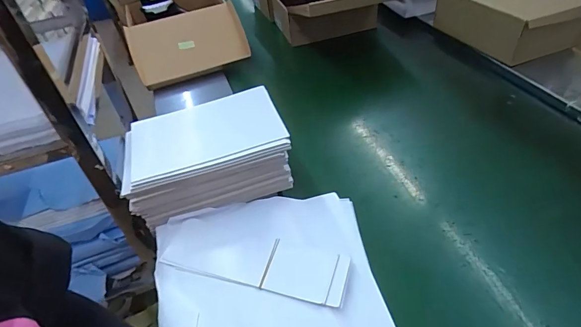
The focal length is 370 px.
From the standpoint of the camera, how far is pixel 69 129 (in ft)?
2.00

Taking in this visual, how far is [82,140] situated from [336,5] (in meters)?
0.77

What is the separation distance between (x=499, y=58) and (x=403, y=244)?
67.9 cm

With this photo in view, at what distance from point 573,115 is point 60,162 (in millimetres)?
1139

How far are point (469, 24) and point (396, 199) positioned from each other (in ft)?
2.13

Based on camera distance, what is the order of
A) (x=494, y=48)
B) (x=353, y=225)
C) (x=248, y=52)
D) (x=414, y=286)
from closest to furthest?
(x=414, y=286), (x=353, y=225), (x=494, y=48), (x=248, y=52)

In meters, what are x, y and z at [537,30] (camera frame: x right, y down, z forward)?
(0.652, -0.350, 0.972)

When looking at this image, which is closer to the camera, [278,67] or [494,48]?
[494,48]

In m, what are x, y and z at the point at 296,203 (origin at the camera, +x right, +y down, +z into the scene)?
(0.012, 0.084, 0.777)

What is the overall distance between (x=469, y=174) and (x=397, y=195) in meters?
0.18

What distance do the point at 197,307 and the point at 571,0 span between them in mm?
1201

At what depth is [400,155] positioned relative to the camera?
88.1 cm

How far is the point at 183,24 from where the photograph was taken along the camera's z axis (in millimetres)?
1240

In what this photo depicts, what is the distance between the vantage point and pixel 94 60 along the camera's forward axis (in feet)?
3.02

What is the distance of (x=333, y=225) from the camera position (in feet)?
2.37

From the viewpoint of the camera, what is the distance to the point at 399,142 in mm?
895

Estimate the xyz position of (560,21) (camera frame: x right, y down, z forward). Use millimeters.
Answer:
(710, -373, 969)

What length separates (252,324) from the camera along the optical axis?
0.60 m

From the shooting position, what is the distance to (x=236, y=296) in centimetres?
62.3

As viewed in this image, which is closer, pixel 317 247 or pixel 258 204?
pixel 317 247

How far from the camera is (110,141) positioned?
104.9 centimetres

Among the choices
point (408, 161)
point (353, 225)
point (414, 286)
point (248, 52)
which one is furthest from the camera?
point (248, 52)

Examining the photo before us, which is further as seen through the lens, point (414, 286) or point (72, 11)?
point (72, 11)
